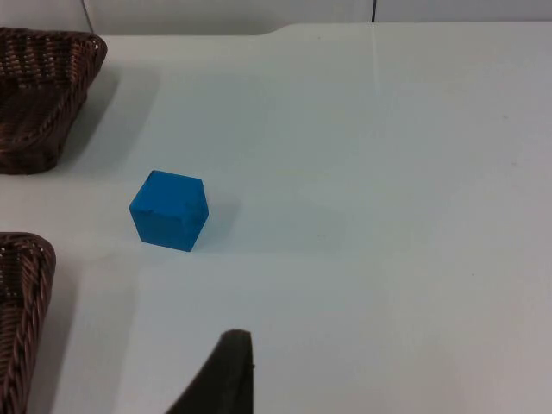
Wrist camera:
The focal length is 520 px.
Distance of the blue cube from the lens?
A) 12 cm B) 88 cm C) 45 cm D) 23 cm
-> C
narrower than 20 cm, the blue cube?
A) No B) Yes
-> B
